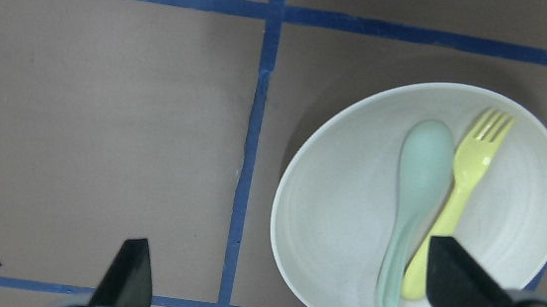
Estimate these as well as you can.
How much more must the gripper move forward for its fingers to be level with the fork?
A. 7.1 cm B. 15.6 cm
B
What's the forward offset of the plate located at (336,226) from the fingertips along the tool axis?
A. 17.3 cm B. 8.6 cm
A
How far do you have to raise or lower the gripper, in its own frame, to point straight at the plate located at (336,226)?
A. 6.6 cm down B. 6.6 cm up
A
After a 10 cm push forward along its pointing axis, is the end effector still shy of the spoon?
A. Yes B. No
A
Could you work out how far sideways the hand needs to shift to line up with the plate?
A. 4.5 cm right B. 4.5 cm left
A
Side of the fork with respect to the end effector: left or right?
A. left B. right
B
